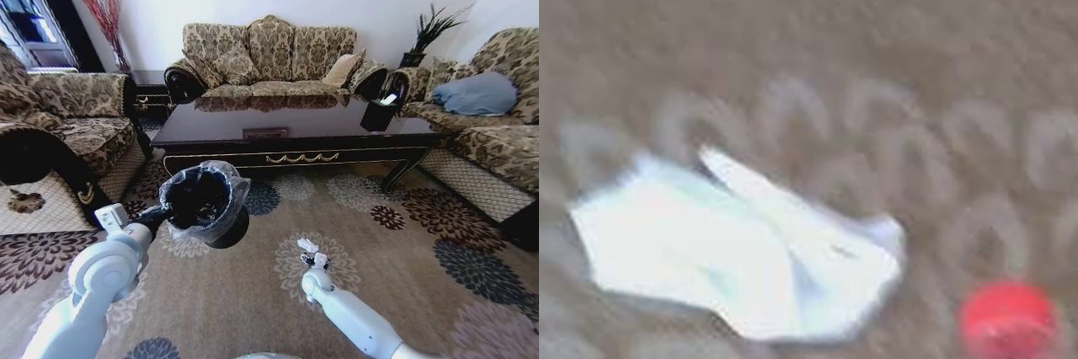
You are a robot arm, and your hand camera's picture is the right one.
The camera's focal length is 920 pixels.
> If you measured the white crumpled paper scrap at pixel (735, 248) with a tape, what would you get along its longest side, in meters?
Roughly 0.125 m at its longest.
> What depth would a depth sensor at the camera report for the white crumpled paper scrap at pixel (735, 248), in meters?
0.334 m, roughly.
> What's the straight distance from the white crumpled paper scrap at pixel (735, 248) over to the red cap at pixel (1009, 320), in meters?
They're about 0.103 m apart.
